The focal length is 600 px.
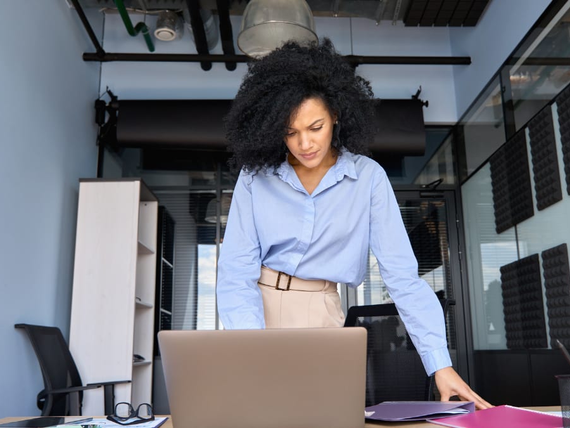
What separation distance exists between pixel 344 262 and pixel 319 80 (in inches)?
19.4

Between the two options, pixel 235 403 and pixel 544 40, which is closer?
pixel 235 403

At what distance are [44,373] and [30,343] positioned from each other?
42 centimetres

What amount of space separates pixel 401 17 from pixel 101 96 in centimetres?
276

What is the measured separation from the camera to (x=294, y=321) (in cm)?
158

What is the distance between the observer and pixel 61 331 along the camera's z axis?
4163mm

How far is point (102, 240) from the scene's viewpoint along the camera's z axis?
166 inches

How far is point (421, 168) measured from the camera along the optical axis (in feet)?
17.9

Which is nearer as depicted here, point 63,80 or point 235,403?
point 235,403

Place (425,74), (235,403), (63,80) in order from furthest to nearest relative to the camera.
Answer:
(425,74) > (63,80) > (235,403)

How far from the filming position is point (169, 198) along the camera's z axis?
5355mm

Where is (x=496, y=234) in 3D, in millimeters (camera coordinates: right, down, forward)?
(1630, 156, 4530)

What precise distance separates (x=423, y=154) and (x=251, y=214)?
3.72 meters

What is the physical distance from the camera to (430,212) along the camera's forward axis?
17.6ft

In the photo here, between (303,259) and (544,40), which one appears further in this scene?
(544,40)

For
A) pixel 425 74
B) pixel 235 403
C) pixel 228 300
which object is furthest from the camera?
pixel 425 74

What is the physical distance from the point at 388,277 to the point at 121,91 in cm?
443

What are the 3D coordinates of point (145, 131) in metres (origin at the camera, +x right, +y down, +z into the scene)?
(-1.14, -0.67, 4.90)

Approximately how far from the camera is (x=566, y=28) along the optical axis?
3.41 metres

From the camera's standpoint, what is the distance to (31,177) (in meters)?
3.72

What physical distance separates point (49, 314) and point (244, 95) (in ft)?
9.34

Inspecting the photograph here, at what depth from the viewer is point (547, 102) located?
364 centimetres

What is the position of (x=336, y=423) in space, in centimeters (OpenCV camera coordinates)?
(8, 31, 87)
